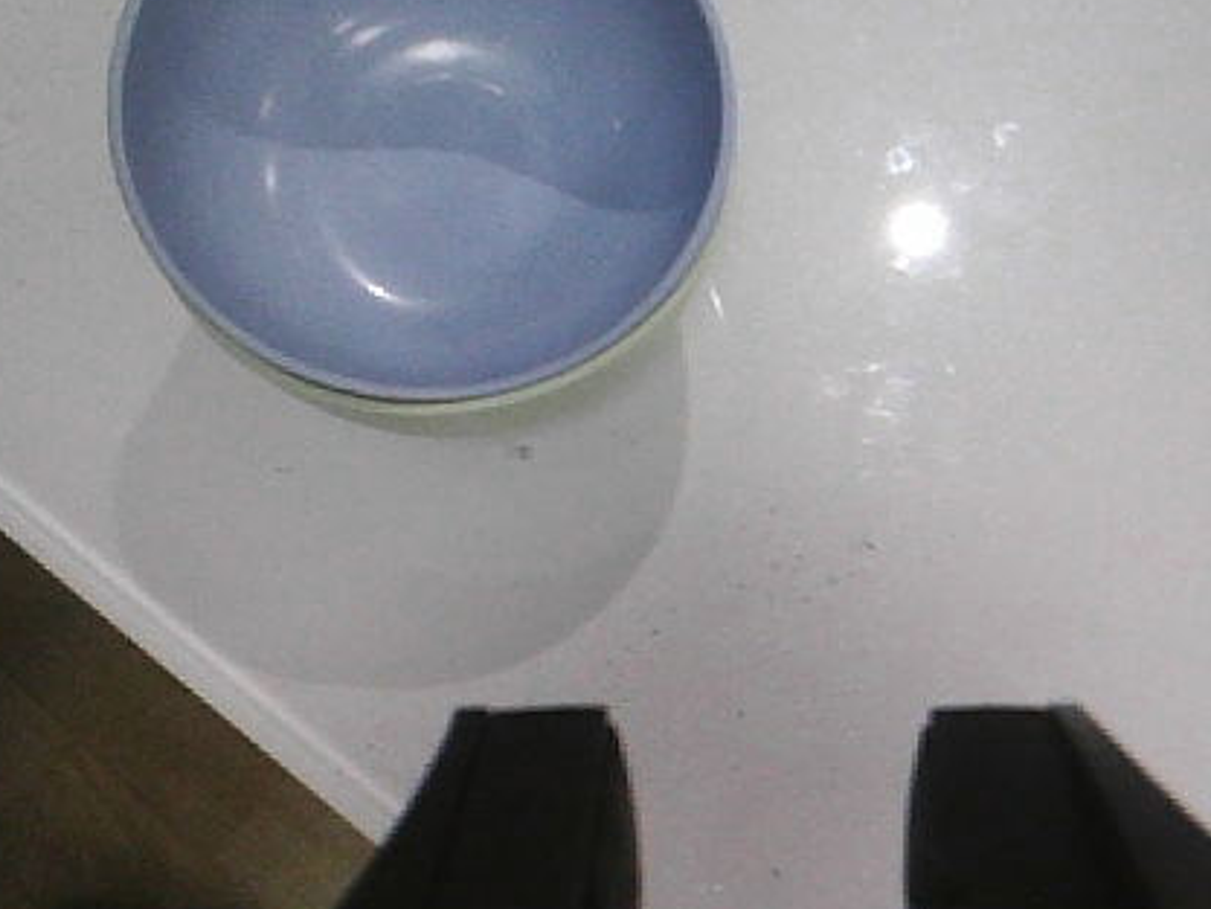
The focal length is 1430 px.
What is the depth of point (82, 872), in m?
1.06
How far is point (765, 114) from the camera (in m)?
0.41
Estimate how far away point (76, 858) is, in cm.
106.3
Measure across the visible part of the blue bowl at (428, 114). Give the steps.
Physical size ≈ 13.4 cm
Opposite edges: (111, 113), (730, 113)
Size in pixels = 730 - 111 = 619 px
